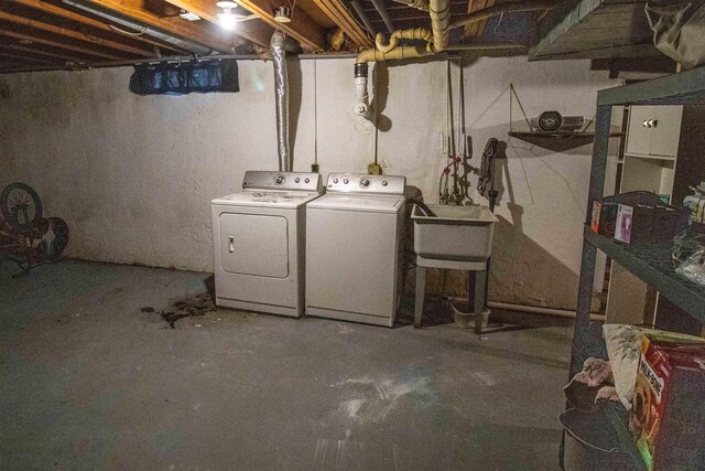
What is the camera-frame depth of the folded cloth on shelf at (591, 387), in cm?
160.4
